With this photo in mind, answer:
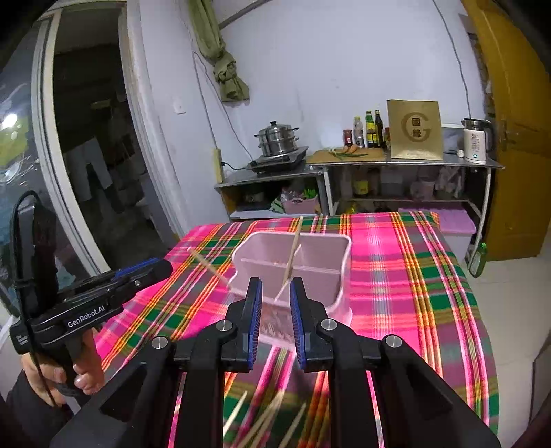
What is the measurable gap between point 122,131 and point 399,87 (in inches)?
124.12

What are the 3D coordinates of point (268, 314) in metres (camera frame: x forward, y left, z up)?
(0.251, 0.007, -0.103)

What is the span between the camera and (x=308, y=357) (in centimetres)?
6.5

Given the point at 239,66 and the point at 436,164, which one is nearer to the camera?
the point at 436,164

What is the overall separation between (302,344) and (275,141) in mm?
1322

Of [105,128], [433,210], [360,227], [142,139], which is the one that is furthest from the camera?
[105,128]

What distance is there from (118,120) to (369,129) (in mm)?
3002

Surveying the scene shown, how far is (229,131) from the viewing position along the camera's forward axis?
1451 mm

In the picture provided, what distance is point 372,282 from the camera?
345 mm

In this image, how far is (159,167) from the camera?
3.536 feet

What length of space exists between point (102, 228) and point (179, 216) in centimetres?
210.8

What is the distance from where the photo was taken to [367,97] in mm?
1121

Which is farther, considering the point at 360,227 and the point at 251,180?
the point at 251,180

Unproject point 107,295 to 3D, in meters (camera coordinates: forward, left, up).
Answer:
(0.103, 0.110, -0.042)

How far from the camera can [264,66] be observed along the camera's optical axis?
1.247 m

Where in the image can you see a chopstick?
(294, 246)

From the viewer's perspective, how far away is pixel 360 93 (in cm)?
112.4

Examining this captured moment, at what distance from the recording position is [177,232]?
1.348 meters
